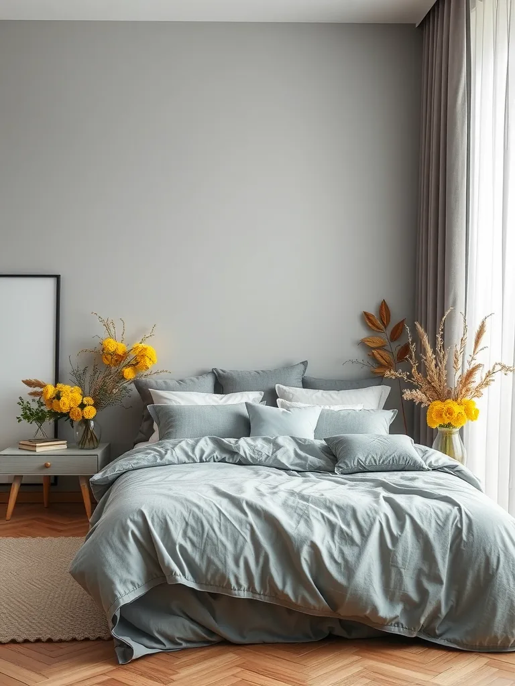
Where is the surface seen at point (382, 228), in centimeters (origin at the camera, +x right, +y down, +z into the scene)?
(92, -84, 506)

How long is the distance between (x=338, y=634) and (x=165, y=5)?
13.5 ft

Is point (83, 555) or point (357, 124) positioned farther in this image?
point (357, 124)

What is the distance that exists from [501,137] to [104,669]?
3.41 metres

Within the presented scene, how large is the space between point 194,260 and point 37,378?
142 centimetres

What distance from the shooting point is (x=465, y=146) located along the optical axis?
170 inches

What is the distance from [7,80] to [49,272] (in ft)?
4.65

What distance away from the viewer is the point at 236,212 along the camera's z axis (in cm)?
502

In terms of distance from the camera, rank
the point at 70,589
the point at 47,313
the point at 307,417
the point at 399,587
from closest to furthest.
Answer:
the point at 399,587 → the point at 70,589 → the point at 307,417 → the point at 47,313

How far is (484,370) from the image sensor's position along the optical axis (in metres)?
4.06

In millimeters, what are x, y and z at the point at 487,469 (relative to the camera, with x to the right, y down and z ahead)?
(1330, 734, 3963)

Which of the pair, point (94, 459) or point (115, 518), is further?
point (94, 459)

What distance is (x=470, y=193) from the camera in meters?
4.31

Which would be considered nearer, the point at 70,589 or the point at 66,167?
the point at 70,589

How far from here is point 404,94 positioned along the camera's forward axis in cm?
504

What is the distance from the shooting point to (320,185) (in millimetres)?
5047

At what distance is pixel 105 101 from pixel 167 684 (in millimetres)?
4010

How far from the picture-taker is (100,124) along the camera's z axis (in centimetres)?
498

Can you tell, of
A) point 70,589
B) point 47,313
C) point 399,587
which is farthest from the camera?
point 47,313

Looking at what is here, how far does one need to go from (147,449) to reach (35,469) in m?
1.21

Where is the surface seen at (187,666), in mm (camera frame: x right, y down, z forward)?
(-257, 1186, 2516)

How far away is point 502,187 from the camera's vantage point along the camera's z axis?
3883mm

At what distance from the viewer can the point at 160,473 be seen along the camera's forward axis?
3289 mm
